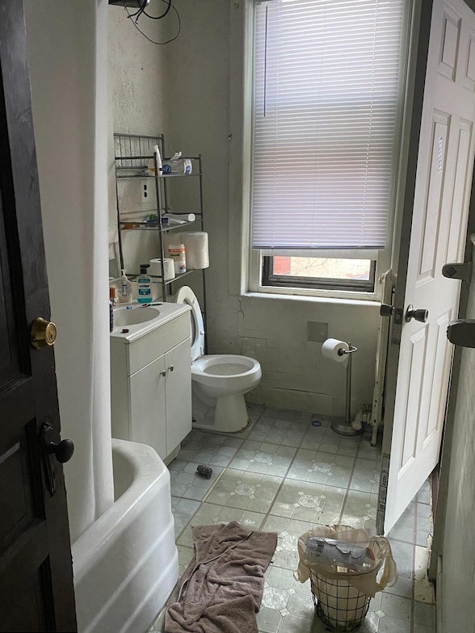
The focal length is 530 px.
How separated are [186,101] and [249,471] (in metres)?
2.25

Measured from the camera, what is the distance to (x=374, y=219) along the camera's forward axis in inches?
122

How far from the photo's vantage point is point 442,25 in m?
1.75

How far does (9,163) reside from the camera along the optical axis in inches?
35.0

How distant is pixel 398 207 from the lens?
299 centimetres

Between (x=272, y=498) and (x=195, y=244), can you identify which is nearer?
(x=272, y=498)

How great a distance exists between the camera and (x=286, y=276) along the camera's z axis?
346 centimetres

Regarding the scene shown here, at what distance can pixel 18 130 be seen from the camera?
91 centimetres

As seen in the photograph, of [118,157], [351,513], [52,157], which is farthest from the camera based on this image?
[118,157]

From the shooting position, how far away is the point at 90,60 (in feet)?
4.31

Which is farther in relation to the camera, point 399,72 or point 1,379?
point 399,72

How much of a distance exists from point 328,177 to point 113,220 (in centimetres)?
129

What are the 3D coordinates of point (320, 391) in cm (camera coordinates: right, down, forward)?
(53, 48, 340)

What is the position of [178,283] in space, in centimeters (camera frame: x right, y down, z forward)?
(-39, -22, 353)

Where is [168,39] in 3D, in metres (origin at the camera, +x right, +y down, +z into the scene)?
(-0.42, -1.68, 3.24)

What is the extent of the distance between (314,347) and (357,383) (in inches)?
13.4

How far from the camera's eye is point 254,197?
10.9ft

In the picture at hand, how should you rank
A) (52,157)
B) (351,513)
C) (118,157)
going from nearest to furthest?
(52,157) < (351,513) < (118,157)

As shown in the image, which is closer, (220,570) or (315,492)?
(220,570)

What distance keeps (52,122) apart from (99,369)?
678 mm

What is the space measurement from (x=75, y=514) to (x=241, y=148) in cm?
239

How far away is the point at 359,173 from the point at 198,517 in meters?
2.07

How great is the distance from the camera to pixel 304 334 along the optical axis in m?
3.35
